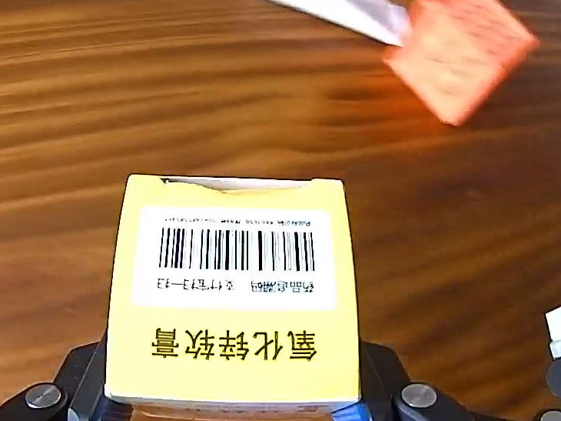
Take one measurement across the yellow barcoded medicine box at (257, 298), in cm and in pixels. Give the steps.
True size ≈ 4.7 cm
Endpoints: (112, 295), (355, 300)
Size in the image = √((355 - 112)² + (300 - 295)²) = 243 px
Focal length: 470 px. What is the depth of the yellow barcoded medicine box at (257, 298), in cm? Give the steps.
Distance from the camera = focal length × true size / size in the image = 470 × 4.7 / 243 = 9.1 cm
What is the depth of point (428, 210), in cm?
21.1
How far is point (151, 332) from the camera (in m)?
0.083
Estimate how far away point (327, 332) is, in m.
0.084
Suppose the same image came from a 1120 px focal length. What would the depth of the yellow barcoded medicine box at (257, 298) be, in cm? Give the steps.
Distance from the camera = focal length × true size / size in the image = 1120 × 4.7 / 243 = 21.7 cm
